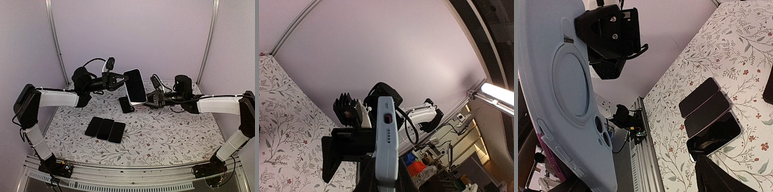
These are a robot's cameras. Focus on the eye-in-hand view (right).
Prompt: Which object has the greater depth, the case at <565, 88> or the spot at pixel <736, 159>?
Response: spot at pixel <736, 159>

Prompt: Which is farther out, the spot at pixel <725, 144> or the spot at pixel <714, 109>?
Response: spot at pixel <714, 109>

Prompt: what is distance of the spot at pixel <693, 180> to the camera
Answer in centimetres.
Response: 27.3

